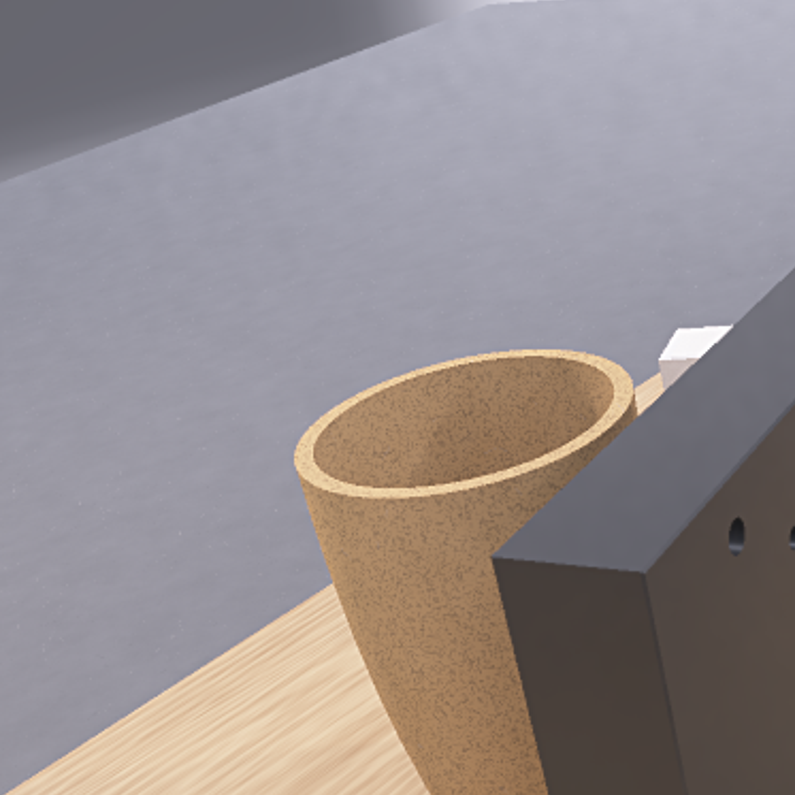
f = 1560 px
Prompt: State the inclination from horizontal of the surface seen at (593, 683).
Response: About 90°.

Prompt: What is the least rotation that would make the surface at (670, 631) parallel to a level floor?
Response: About 90°.

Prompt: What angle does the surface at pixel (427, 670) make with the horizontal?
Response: About 86°.

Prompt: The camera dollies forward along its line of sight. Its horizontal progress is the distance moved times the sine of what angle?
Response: About 70°.

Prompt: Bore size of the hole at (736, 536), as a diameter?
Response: About 7 millimetres.

